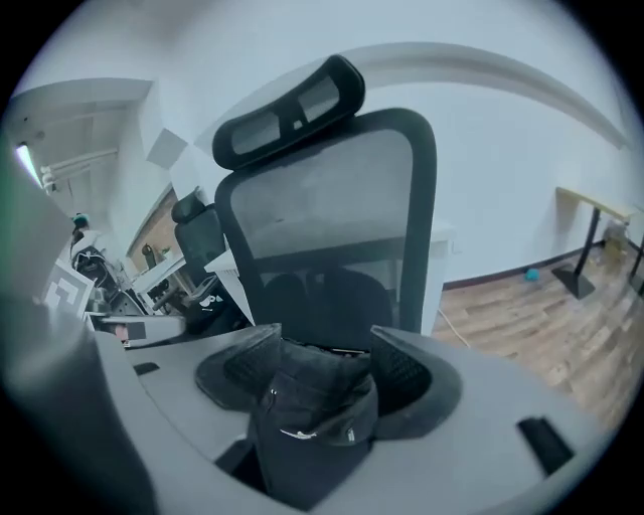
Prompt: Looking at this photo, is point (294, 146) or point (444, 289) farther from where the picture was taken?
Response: point (444, 289)

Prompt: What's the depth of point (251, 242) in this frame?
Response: 37.4 cm

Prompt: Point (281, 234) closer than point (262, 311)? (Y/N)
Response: Y

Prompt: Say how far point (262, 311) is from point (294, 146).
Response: 42.7 cm

